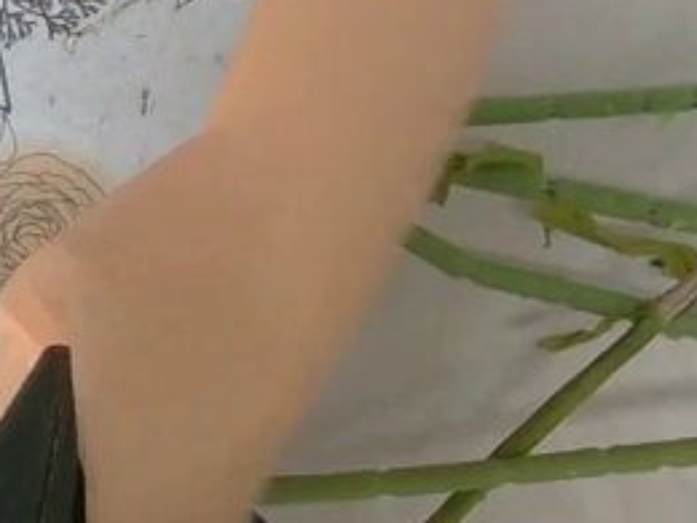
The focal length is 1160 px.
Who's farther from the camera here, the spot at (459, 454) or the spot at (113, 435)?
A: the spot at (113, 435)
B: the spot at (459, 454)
B

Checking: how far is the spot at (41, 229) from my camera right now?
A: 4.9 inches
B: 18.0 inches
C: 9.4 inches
C

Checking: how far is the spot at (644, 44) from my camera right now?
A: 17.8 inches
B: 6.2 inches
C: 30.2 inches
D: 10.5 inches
D

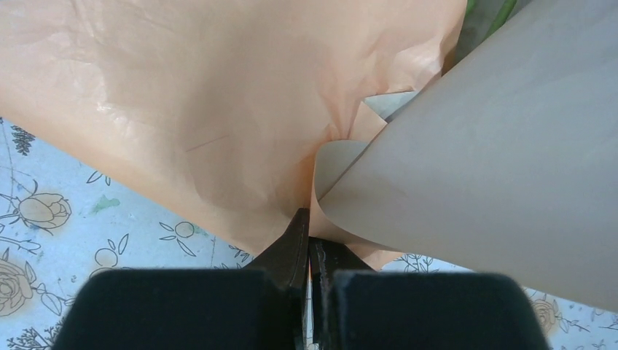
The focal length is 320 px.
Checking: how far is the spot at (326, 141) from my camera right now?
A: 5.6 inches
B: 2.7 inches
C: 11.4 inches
A

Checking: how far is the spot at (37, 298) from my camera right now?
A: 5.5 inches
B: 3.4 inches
A

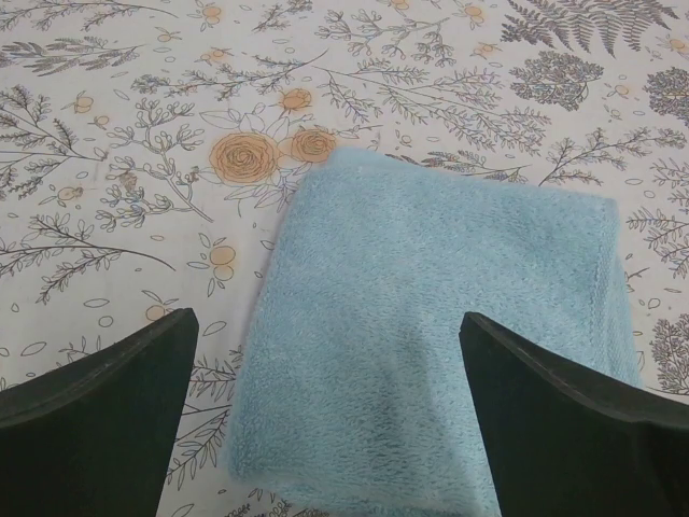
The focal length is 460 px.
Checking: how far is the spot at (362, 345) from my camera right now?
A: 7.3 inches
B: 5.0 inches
A

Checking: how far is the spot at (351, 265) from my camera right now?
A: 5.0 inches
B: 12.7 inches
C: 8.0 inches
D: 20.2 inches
C

